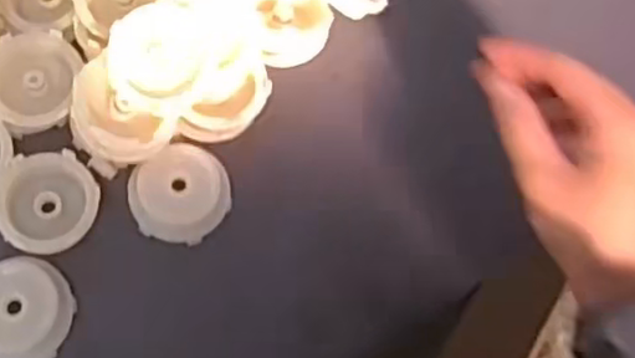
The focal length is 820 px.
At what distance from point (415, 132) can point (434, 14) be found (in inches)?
2.96

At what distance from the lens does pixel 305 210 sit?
46.3cm

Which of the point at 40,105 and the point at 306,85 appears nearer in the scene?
the point at 40,105

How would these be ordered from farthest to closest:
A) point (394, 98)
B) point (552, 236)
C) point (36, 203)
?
point (394, 98) → point (36, 203) → point (552, 236)

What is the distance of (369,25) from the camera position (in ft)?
1.588

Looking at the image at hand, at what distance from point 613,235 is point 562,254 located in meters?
0.021

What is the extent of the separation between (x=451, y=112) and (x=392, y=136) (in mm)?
36

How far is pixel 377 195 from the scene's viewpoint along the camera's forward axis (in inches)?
18.26

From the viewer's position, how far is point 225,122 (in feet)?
1.436

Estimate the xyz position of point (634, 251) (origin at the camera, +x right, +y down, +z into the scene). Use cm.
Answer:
(12.8, 2.9, 36.6)

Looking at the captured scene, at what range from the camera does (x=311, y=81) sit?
19.11 inches

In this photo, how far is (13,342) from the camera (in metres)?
0.397

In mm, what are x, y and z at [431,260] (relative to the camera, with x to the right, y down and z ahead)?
(59, 43, 458)

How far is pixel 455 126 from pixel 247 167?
0.118 meters

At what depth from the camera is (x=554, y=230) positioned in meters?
0.371

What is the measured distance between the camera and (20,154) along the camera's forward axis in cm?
42.6

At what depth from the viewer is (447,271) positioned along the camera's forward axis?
1.504 ft

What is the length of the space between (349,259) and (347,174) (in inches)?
1.85

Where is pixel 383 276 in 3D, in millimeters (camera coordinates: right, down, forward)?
(34, 51, 455)

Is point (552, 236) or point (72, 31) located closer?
point (552, 236)

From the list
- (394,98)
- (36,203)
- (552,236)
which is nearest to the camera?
(552,236)

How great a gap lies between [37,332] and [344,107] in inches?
8.26

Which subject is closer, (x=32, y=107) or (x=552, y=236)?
(x=552, y=236)
